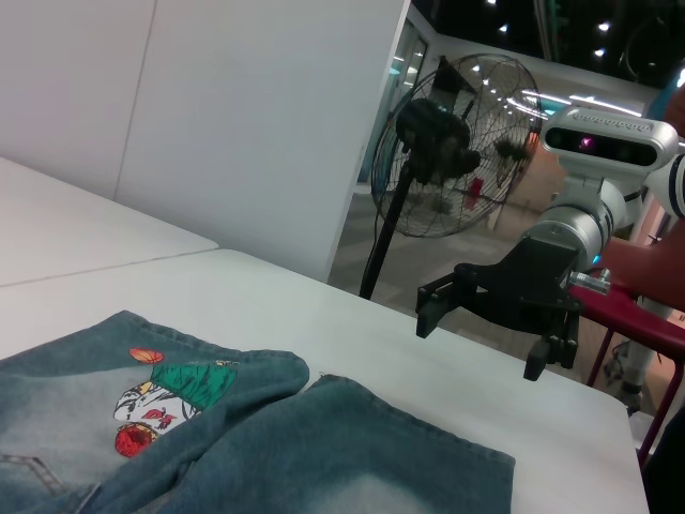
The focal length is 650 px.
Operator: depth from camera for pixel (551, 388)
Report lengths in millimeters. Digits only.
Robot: 778
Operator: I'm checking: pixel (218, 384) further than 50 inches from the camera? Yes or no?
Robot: No.
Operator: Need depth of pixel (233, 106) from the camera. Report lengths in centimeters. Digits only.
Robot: 102.4
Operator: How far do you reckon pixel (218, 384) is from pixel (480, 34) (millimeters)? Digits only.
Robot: 5604
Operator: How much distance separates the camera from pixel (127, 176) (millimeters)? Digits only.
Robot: 1092
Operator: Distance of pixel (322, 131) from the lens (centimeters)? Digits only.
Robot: 99.1
